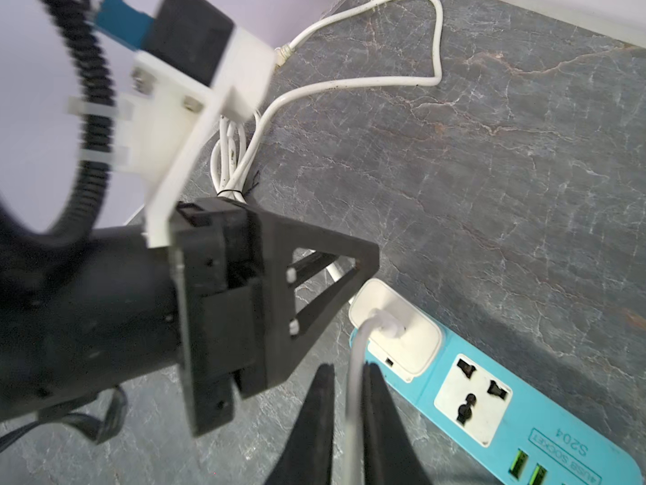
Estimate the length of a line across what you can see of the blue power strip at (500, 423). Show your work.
True size ~ 4.9 cm
Edge pixels: (476, 459), (528, 384)
Size in pixels = sqrt((528 - 476)**2 + (459 - 384)**2) = 91 px
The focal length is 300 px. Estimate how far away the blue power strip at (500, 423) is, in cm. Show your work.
Distance from the camera = focal length * true size / size in pixels = 300 * 4.9 / 91 = 16.2 cm
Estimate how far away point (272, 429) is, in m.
0.23
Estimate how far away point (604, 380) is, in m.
0.18
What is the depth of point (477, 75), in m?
0.28
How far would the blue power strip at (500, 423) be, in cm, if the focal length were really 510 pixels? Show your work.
Distance from the camera = focal length * true size / size in pixels = 510 * 4.9 / 91 = 27.5 cm
